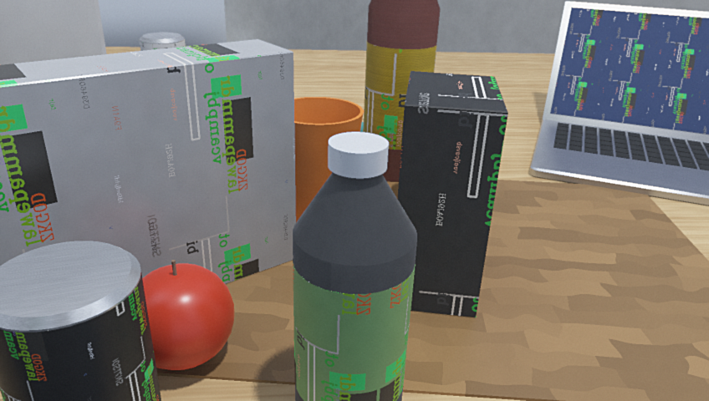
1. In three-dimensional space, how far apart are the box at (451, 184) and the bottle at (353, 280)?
0.135 meters.
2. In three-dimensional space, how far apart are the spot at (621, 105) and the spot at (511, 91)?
0.240 meters.
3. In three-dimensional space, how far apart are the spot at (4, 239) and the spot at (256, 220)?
0.173 meters.
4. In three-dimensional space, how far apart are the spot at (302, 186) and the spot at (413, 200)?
0.162 meters.
